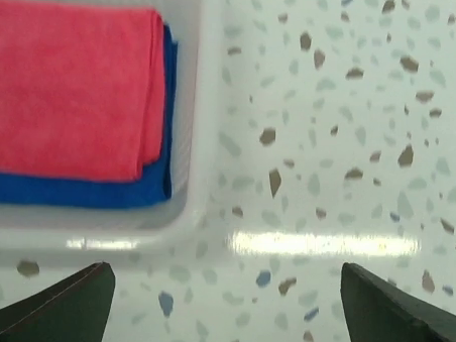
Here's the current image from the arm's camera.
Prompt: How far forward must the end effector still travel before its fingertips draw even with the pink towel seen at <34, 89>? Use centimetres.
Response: 21.4

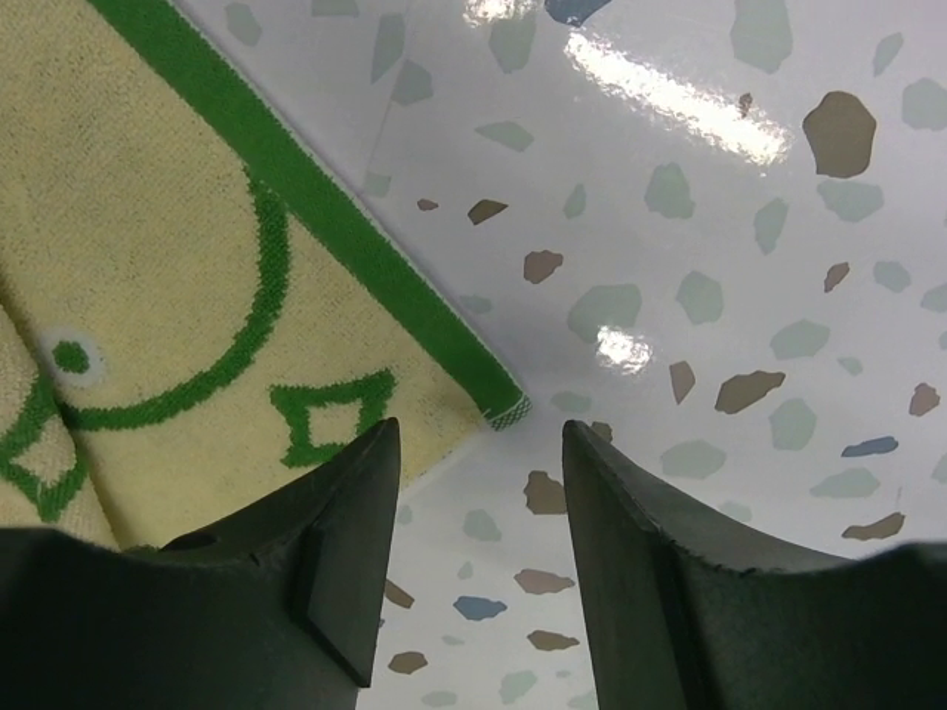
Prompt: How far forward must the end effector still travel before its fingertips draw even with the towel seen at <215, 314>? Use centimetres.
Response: 3.3

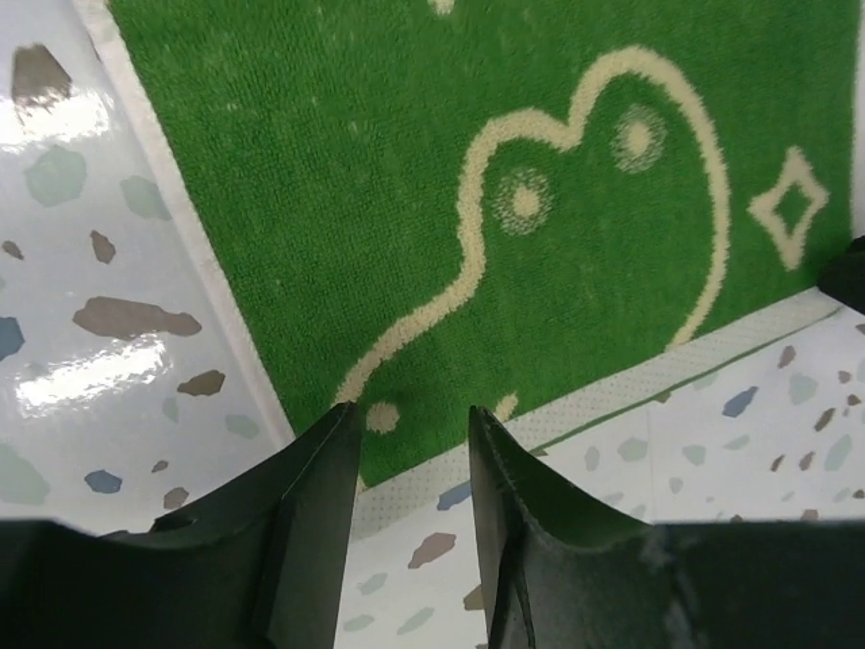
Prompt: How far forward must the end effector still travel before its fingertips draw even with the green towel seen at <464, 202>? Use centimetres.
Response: 5.5

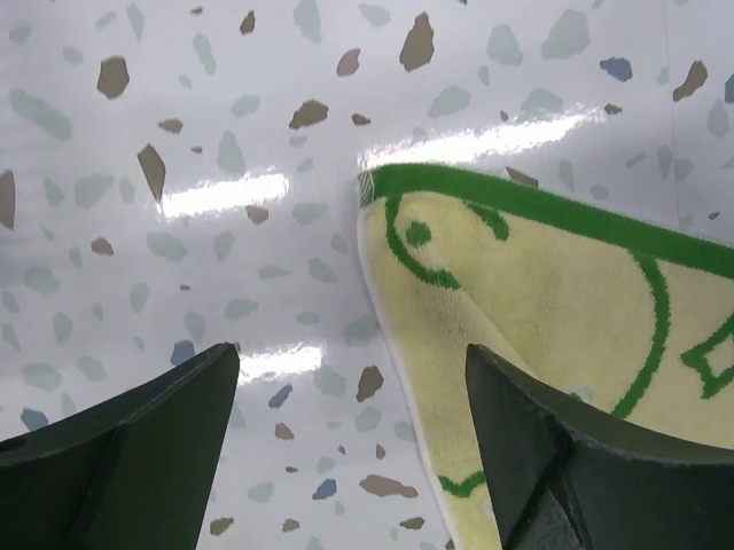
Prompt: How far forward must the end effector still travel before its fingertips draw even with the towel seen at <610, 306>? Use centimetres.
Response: 5.6

